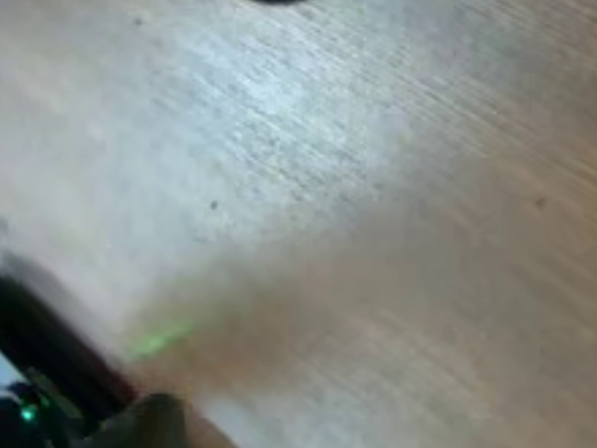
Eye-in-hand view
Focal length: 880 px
Input: Does pixel (411,14) or pixel (354,169) sit farther from the camera? Tell me briefly.
Output: It's pixel (354,169).
Input: Distance of pixel (587,386) relative to pixel (354,169)? Tell me briefly.
Output: roughly 4.1 inches
Input: Along the viewing direction, how far away is pixel (527,376)? Tell me briefly.
Output: 10.9 inches, roughly.
Input: Could you estimate how far pixel (587,386) is from the camera? Tell me briefly.
Output: I'd estimate 10.3 inches.
